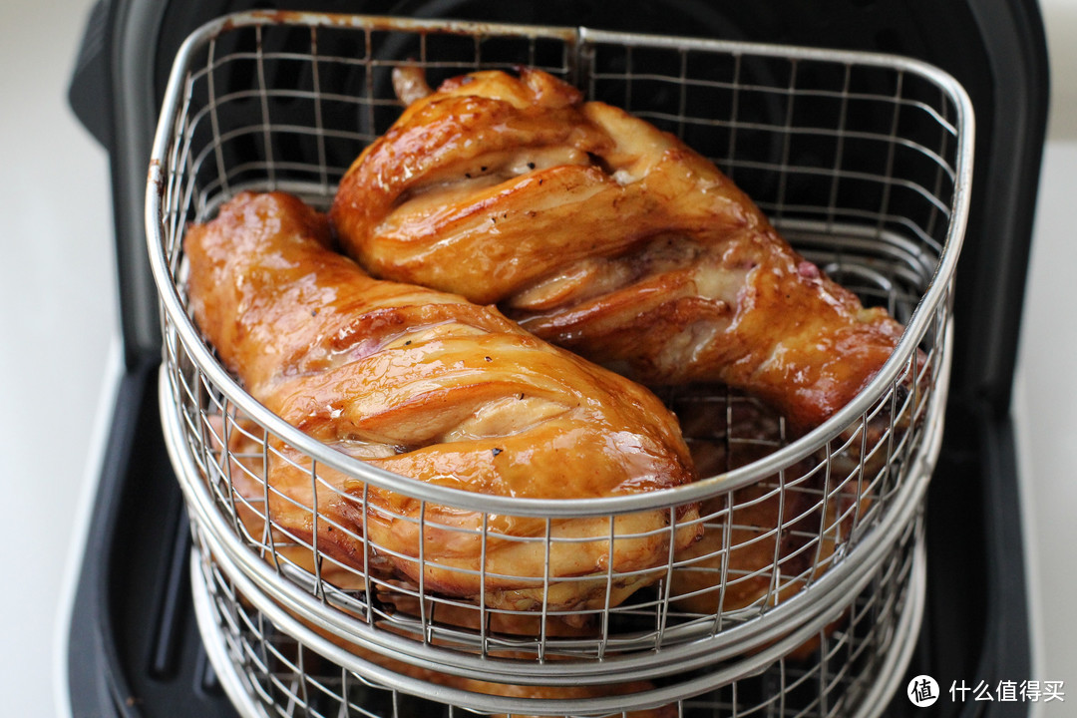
(1) How much does the glazed chicken meat at x=602, y=241 measure along its longest side?
[A] 62 millimetres
[B] 137 millimetres
[C] 92 millimetres
Solution: B
(2) I'm curious how wide the air fryer basket at x=697, y=97 is.
[A] 206 millimetres
[B] 125 millimetres
[C] 560 millimetres
[D] 340 millimetres
Solution: A
(3) Does the glazed chicken meat at x=602, y=241 fit in 100 millimetres of space side to side?
[A] No
[B] Yes
Solution: B
(4) From the camera, how far is the glazed chicken meat at x=602, y=241?
[A] 685 millimetres
[B] 455 millimetres
Solution: B
